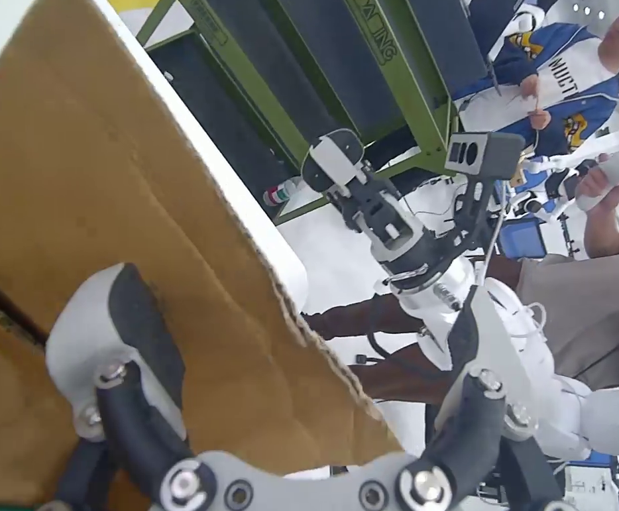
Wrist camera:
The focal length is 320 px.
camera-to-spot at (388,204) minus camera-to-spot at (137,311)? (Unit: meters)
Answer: 0.170 m.
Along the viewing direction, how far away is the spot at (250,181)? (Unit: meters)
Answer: 1.175 m.
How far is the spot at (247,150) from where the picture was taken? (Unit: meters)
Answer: 1.215 m.
